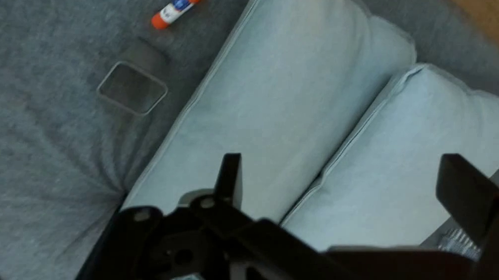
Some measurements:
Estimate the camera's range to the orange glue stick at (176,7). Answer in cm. 63.3 cm
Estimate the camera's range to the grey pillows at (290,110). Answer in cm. 62.2 cm
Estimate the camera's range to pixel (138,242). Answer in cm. 9.9 cm
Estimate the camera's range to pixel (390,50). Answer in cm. 66.6 cm
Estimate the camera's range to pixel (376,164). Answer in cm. 65.0 cm
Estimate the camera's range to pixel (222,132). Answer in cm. 64.3 cm
